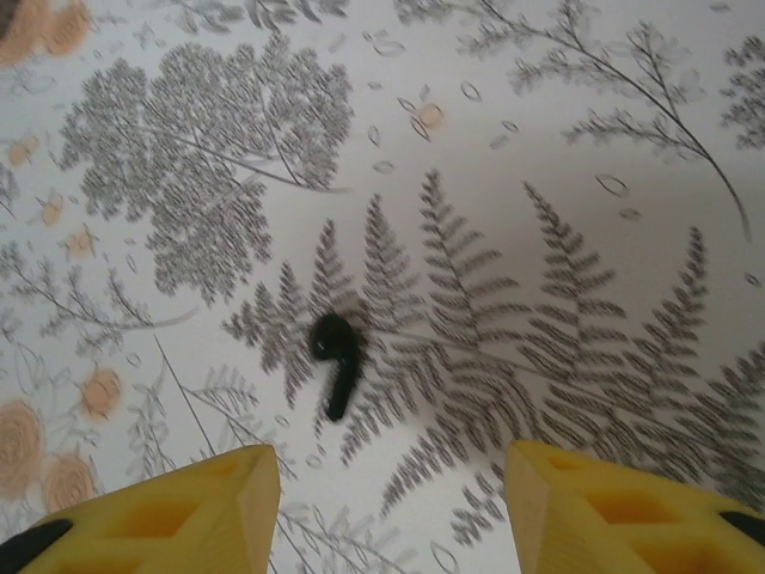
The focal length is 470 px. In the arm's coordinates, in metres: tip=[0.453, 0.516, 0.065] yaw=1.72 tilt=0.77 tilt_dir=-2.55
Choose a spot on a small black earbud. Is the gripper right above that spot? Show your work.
Small black earbud: pixel (336, 341)
Where the gripper would land: (446, 446)
Offset right in the image ≈ -0.030 m
Offset up in the image ≈ 0.030 m
Image right, in the arm's axes = (cos(yaw), sin(yaw)) = (cos(1.72), sin(1.72)) = (-0.149, 0.989)
Image up, in the arm's axes = (-sin(yaw), cos(yaw)) = (-0.989, -0.149)
Move = offset right × image right + offset up × image up = -0.030 × (-0.149, 0.989) + 0.030 × (-0.989, -0.149) = (-0.025, -0.034) m
Goal = tip + move = (0.453, 0.516) + (-0.025, -0.034) = (0.428, 0.482) m
Distance to move = √((-0.025)² + (-0.034)²) = 0.042 m
Lined up (within 0.02 m)? 0.042 ≥ 0.02, so no
